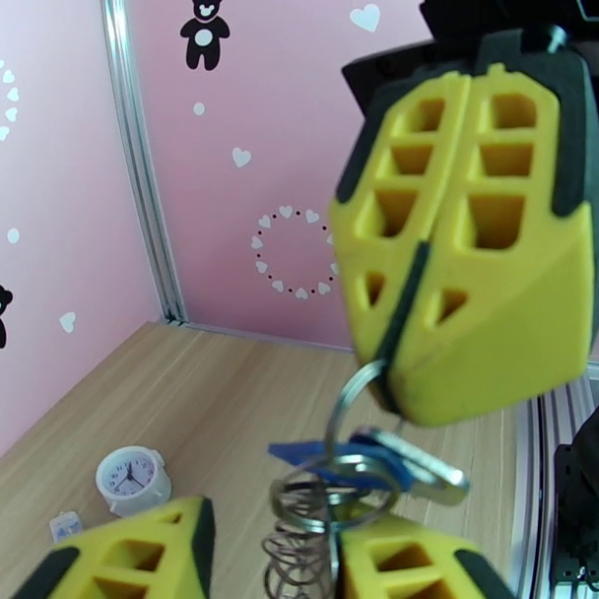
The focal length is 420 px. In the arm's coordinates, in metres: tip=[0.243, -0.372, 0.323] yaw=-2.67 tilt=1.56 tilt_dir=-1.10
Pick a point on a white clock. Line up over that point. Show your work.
White clock: pixel (132, 480)
Spot straight below the gripper: below the image
Offset right in the image ≈ -0.201 m
Offset up in the image ≈ 0.240 m
Image right, in the arm's axes = (cos(yaw), sin(yaw)) = (cos(-2.67), sin(-2.67)) = (-0.891, -0.454)
Image up, in the arm's axes = (-sin(yaw), cos(yaw)) = (0.454, -0.891)
Move = offset right × image right + offset up × image up = -0.201 × (-0.891, -0.454) + 0.240 × (0.454, -0.891) = (0.288, -0.123) m
Target = tip + move = (0.243, -0.372) + (0.288, -0.123) = (0.531, -0.495) m
Length of the move = √(0.288² + (-0.123)²) = 0.313 m
Lined up already (within 0.02 m)? 0.313 ≥ 0.02, so no
